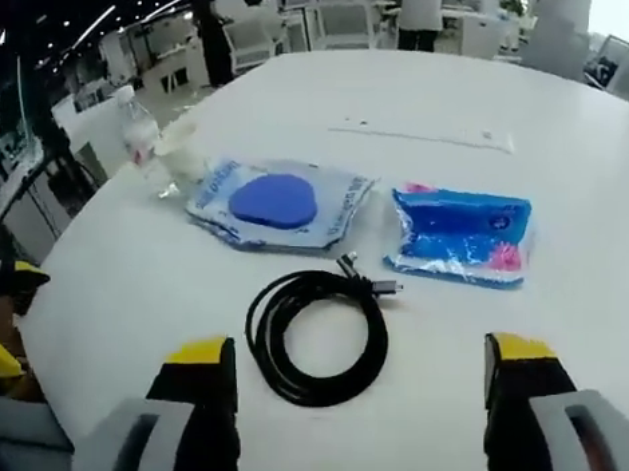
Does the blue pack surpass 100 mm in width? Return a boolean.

false

